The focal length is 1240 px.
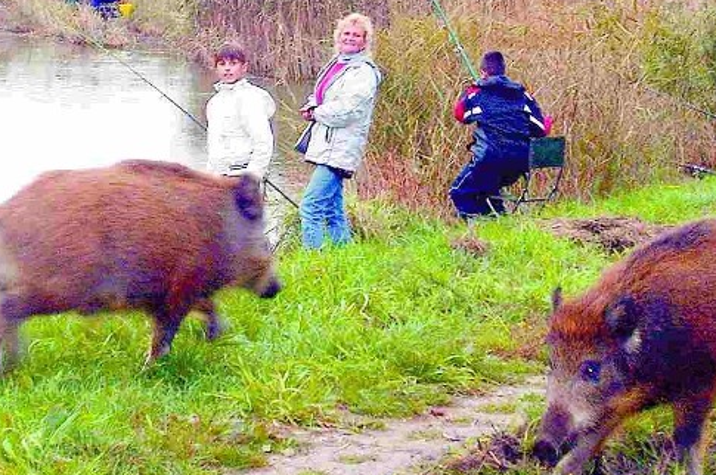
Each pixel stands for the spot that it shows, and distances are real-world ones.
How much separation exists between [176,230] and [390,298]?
5.89 ft

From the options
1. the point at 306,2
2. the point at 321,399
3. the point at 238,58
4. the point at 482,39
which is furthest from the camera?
the point at 306,2

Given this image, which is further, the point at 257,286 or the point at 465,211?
the point at 465,211

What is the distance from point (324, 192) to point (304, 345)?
2.87m

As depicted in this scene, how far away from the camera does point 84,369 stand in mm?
6236

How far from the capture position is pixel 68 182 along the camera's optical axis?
6065 millimetres

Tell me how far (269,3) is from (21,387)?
16038 mm

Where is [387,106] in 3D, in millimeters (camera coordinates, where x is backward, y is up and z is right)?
(-12834, 1351, 305)

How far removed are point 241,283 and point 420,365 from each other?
108 cm

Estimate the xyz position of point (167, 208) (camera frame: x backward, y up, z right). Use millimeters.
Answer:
(-6183, 143, -942)

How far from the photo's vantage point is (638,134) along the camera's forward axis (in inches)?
522

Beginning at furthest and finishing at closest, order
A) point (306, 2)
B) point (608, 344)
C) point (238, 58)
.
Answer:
point (306, 2) → point (238, 58) → point (608, 344)

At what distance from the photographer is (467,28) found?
1385 centimetres

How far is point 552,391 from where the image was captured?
16.2 feet

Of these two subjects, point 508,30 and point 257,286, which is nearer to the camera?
point 257,286

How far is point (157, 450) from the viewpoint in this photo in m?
5.19

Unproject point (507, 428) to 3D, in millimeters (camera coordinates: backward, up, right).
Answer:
(-5601, -861, 672)

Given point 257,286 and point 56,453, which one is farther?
point 257,286

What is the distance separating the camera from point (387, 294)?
7.54 meters

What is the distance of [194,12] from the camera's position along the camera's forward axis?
23.1 metres

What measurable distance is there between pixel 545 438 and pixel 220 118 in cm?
439

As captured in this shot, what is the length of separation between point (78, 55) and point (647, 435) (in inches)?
897

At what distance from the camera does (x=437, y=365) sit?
6.55 metres
